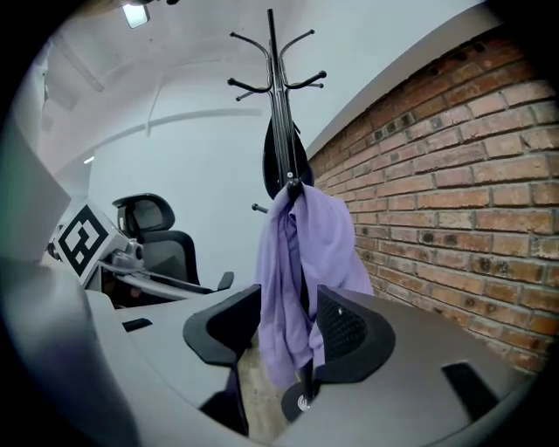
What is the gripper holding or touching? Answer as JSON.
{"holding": "purple cloth"}
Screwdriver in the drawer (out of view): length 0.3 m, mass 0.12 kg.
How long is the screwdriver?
0.3 m
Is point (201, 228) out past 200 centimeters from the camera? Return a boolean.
false
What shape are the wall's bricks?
The bricks are rectangular.
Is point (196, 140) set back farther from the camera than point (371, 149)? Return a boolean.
true
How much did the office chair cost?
Can't tell from the photo.
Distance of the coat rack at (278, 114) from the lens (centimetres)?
27.5 centimeters
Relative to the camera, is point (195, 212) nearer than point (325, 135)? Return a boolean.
false
